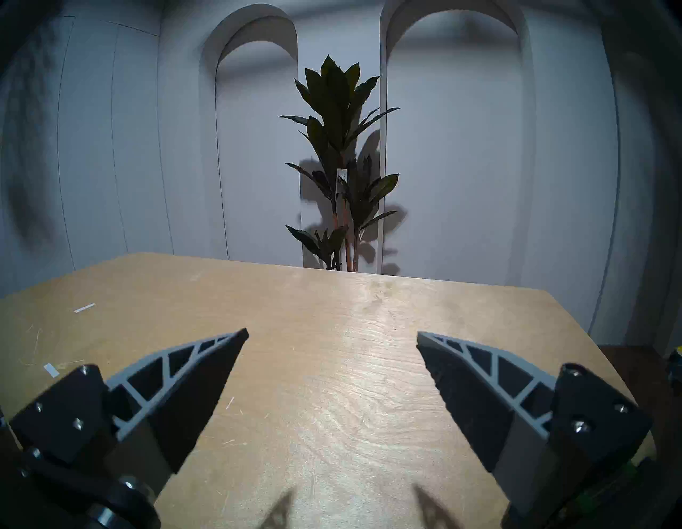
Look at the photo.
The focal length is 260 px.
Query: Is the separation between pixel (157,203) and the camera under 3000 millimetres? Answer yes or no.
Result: yes
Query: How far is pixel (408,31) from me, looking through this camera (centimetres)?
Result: 132.3 centimetres
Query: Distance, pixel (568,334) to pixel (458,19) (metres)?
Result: 1.800 metres
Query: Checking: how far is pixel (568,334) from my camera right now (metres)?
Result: 0.316 metres
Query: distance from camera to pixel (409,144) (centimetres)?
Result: 151.2 centimetres
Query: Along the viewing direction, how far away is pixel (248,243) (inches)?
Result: 81.4 inches
